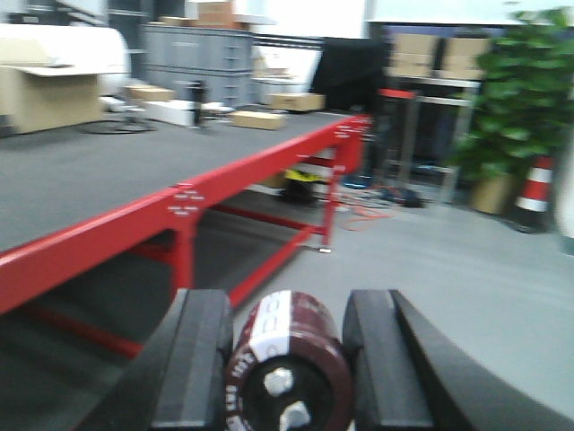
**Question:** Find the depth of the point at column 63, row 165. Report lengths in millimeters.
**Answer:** Depth: 1199 mm.

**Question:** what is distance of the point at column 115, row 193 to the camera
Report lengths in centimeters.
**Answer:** The camera is 105.6 cm from the point at column 115, row 193.

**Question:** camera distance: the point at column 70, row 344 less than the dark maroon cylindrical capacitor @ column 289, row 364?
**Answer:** No.

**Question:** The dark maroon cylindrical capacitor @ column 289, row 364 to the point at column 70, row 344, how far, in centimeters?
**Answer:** Roughly 211.6 cm in a straight line.

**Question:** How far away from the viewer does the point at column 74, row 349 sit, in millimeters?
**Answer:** 1885 mm, roughly.

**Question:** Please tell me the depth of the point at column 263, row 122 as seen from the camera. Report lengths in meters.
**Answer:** The depth is 2.066 m.

